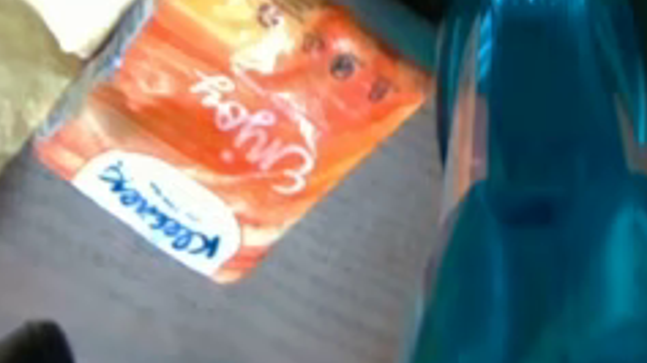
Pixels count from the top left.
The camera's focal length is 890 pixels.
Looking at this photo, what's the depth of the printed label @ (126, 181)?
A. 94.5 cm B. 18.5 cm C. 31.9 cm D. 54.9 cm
B

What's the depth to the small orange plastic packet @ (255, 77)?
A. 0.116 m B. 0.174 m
B

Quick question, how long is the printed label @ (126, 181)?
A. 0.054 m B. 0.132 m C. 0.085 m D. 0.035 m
D

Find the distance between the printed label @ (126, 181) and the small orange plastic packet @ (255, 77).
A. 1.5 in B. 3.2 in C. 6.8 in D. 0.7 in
A

